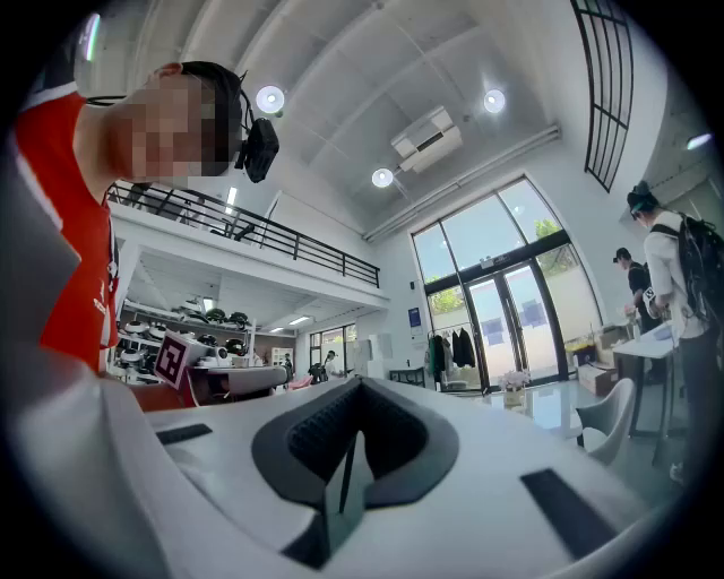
Input: If I'm looking through this camera, how far away is pixel 294,251?
(A) 2.89 metres
(B) 1.77 metres
(C) 4.71 metres
(D) 7.68 metres
Output: A
Input: From where the camera stands, is pixel 261,231 or pixel 363,269 closer?
(A) pixel 363,269
(B) pixel 261,231
Output: B
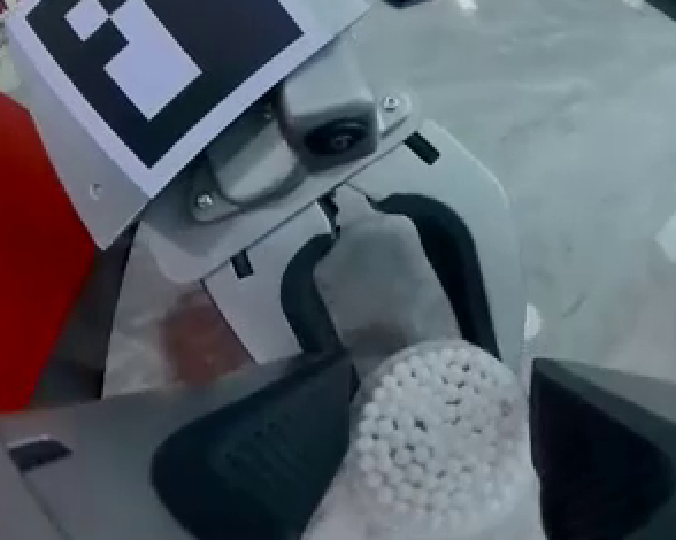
Input: If I'm looking through this camera, how far away is pixel 534,159?
(A) 0.11 metres
(B) 0.21 metres
(C) 0.06 metres
(D) 0.03 metres
Output: B
Input: From where the camera stands, is pixel 647,67 or pixel 408,127 closer?
(A) pixel 647,67
(B) pixel 408,127
Output: B
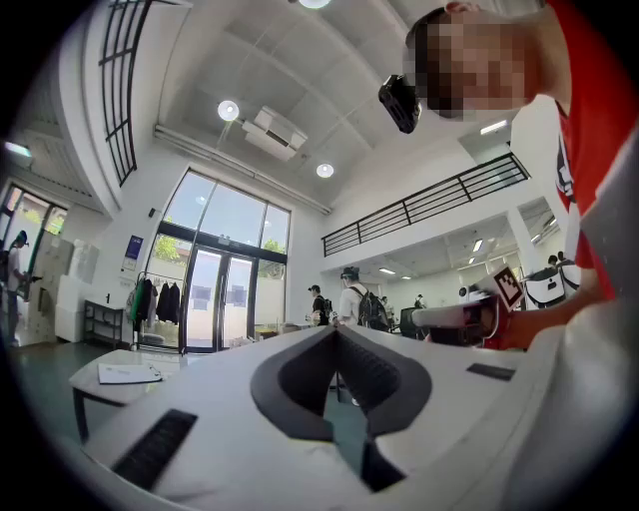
Input: If I'm looking through this camera, how far away is pixel 247,121?
(A) 6.15 metres
(B) 2.39 metres
(C) 9.87 metres
(D) 3.84 metres
Output: B
